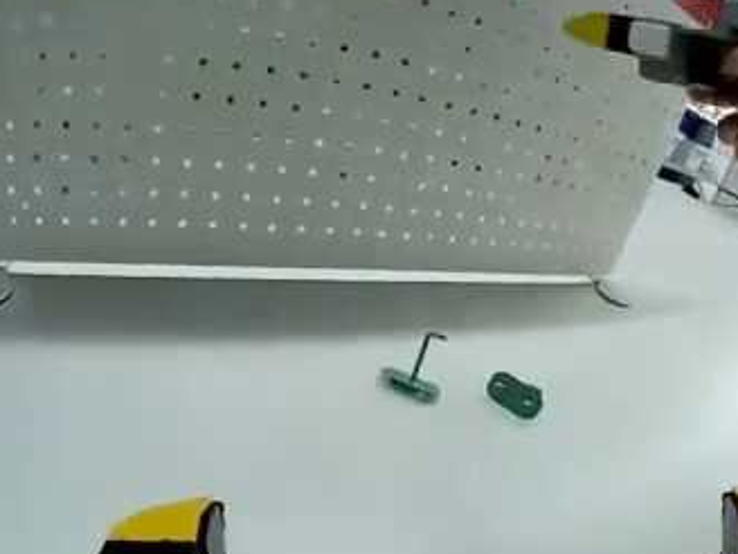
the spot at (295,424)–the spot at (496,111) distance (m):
0.312
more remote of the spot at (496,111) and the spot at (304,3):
spot at (496,111)
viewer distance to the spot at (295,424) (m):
0.291
